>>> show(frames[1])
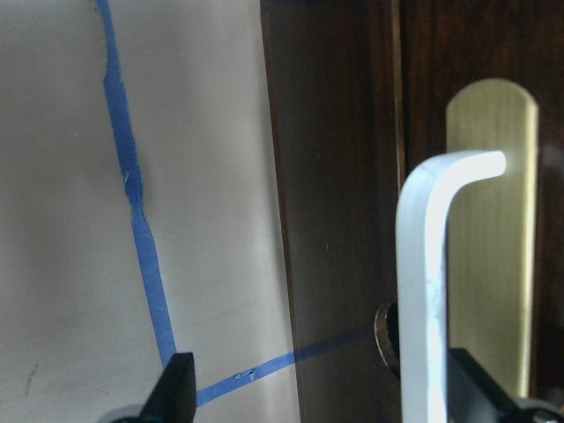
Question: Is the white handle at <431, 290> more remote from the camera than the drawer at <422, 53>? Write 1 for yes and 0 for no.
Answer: 0

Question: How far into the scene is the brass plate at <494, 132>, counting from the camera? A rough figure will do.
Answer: 121 mm.

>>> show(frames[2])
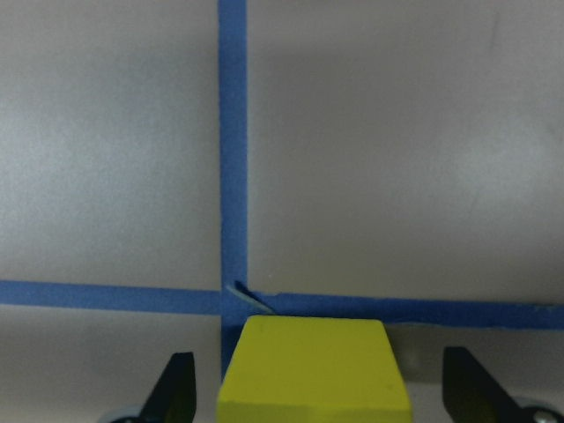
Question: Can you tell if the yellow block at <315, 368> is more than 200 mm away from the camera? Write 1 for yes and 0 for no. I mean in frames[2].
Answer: 0

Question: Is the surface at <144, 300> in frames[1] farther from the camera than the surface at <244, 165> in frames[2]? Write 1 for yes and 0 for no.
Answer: 1

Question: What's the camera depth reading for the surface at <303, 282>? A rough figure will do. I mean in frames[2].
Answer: 161 mm.

